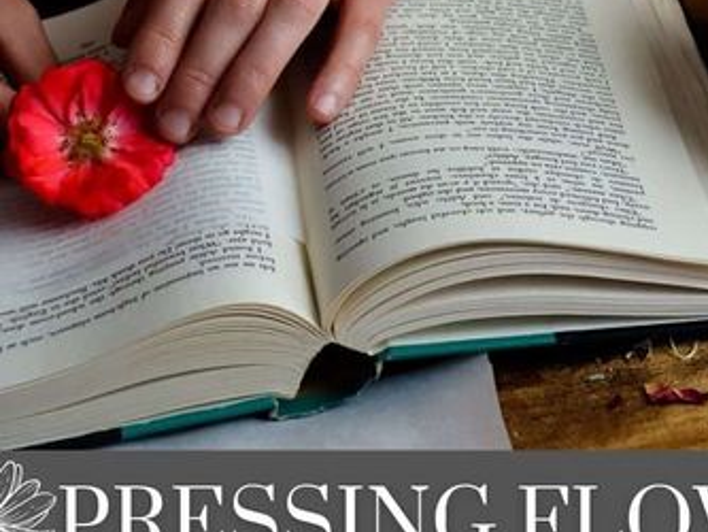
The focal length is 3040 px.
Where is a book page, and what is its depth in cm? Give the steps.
Pixel: (504, 128)
Endpoints: (300, 154), (666, 103)
Apparent span = √((666 − 300)² + (154 − 103)²) = 370 px
True span ≈ 12.6 cm
Depth = focal length × true span / apparent span = 3040 × 12.6 / 370 = 103.5 cm
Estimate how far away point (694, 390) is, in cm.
97.0
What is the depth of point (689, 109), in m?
1.075
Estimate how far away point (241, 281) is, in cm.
96.2
